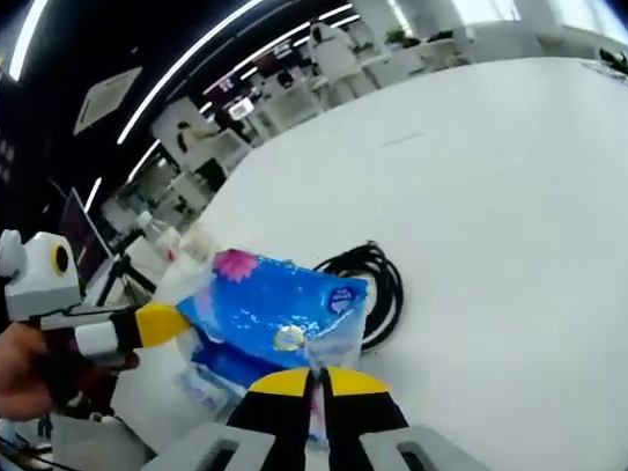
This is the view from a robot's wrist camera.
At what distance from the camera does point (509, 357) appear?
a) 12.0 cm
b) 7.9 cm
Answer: a
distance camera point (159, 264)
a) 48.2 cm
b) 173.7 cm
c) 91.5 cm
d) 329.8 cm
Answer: b
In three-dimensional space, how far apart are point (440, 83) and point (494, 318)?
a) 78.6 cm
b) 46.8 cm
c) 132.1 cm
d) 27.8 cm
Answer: a
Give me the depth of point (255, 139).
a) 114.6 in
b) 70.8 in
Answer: a
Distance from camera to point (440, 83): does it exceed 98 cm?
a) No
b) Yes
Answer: a
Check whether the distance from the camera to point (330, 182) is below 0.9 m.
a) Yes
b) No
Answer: a
